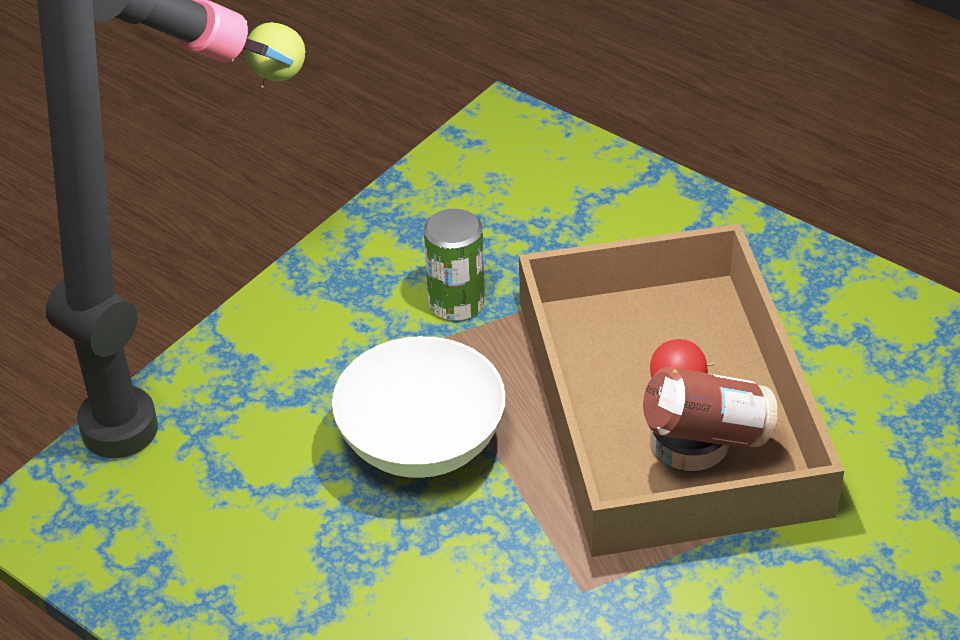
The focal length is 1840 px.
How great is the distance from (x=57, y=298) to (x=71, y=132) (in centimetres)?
22.0

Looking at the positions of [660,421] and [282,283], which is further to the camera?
[282,283]

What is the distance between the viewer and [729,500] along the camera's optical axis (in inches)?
73.26

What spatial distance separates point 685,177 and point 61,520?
2.875 feet

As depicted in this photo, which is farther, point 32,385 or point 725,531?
point 32,385

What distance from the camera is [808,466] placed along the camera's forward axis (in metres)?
1.954

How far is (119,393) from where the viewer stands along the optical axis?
195.1cm

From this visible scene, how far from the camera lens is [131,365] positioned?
310.5 cm

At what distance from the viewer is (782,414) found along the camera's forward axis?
2.013 m

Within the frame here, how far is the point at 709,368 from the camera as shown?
2.064 m

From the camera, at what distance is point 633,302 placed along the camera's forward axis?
2142 millimetres

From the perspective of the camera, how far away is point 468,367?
201.5 centimetres

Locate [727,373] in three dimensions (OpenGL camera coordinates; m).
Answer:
(0.276, -0.060, -2.058)

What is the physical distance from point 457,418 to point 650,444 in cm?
21.2

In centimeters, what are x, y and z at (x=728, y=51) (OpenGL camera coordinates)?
(49.6, 53.6, -367.9)

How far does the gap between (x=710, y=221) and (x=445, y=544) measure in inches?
22.92

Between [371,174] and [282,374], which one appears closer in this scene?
[282,374]
